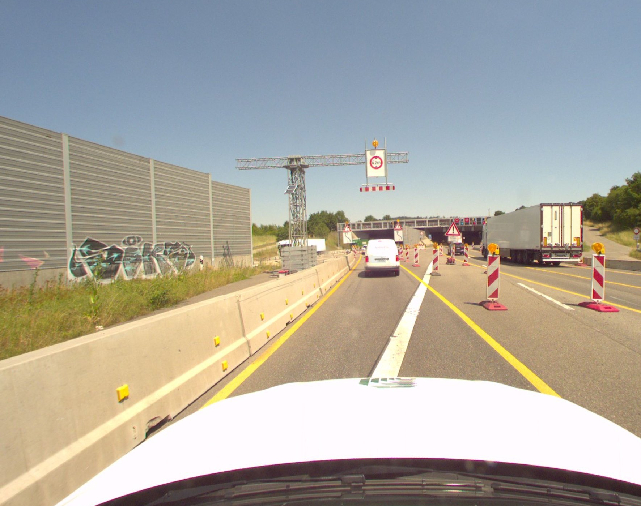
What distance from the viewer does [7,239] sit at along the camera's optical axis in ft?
44.2

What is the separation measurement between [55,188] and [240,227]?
11.1 metres

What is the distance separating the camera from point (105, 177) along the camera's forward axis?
16731mm

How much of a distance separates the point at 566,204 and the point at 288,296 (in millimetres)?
19402

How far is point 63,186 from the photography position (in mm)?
15062

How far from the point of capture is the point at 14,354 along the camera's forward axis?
21.4 feet

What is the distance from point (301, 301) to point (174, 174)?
14508 mm

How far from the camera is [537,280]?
512 inches

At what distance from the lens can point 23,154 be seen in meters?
13.9

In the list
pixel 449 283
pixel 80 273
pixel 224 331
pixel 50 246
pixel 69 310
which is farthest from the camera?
pixel 80 273

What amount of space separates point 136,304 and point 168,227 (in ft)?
35.1

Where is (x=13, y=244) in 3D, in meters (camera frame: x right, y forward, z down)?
(-9.82, 13.61, -0.29)

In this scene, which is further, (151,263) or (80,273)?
(151,263)

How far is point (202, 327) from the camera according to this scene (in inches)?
171

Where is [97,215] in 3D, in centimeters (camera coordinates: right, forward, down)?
(-889, 1637, -155)

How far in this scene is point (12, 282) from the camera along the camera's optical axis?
44.6 feet

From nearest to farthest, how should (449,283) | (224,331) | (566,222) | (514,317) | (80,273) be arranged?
(224,331)
(514,317)
(449,283)
(80,273)
(566,222)

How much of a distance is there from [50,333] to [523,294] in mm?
10986

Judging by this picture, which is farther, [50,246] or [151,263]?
[151,263]

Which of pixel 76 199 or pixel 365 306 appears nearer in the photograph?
pixel 365 306

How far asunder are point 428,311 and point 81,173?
14.8m

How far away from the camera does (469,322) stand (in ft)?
21.1

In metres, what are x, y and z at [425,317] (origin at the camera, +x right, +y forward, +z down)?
(2.25, 7.12, 1.33)
